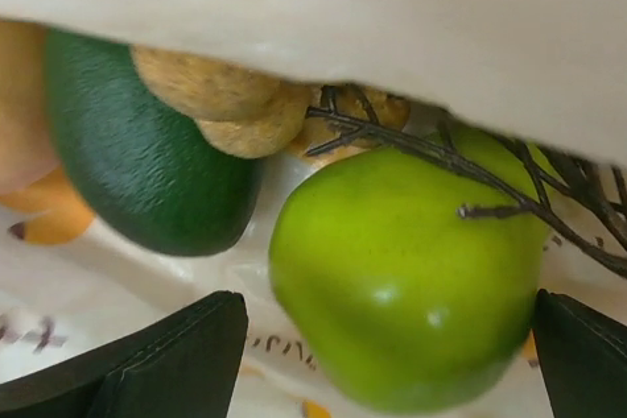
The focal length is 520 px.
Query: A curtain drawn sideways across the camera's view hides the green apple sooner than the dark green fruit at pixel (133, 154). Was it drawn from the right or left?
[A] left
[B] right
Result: [B] right
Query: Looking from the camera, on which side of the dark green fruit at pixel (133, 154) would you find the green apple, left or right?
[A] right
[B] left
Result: [A] right
